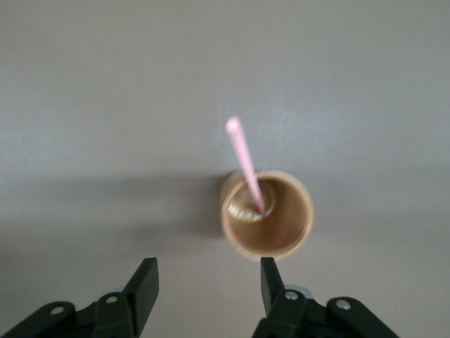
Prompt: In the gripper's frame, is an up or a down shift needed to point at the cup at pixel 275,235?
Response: Down

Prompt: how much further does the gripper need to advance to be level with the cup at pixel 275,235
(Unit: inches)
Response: About 4.7 in

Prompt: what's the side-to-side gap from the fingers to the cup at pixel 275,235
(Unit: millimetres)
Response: Right: 64 mm

